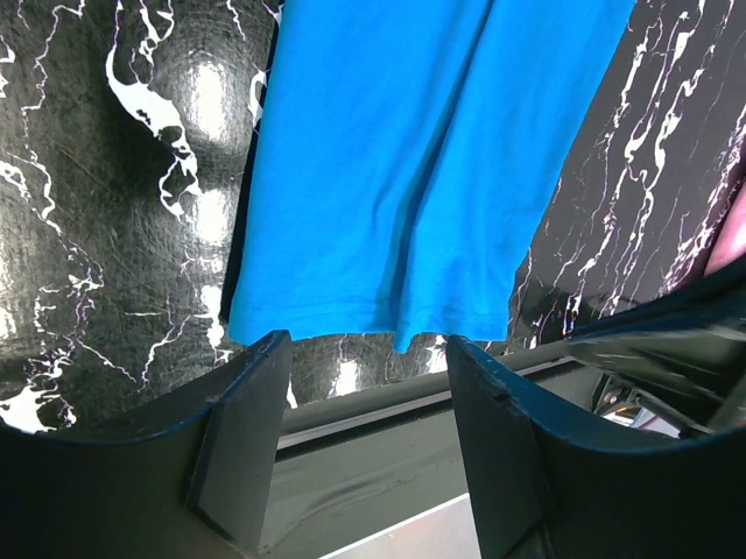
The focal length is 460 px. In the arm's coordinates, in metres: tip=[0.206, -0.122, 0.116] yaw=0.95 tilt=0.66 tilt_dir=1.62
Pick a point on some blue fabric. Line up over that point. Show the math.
Blue fabric: pixel (423, 119)
Where the gripper would land: (267, 242)
Gap right in the picture ≈ 0.093 m
Gap up in the picture ≈ 0.052 m
Picture right, in the arm's axes = (cos(yaw), sin(yaw)) = (cos(0.95), sin(0.95)) = (0.582, 0.813)
Picture up, in the arm's axes = (-sin(yaw), cos(yaw)) = (-0.813, 0.582)
Move = gap right × picture right + gap up × picture up = 0.093 × (0.582, 0.813) + 0.052 × (-0.813, 0.582) = (0.012, 0.106) m
Target = tip + move = (0.206, -0.122) + (0.012, 0.106) = (0.218, -0.016) m
Distance to move = √(0.012² + 0.106²) = 0.107 m
Lined up before moving (within 0.02 m)? 0.107 ≥ 0.02, so no
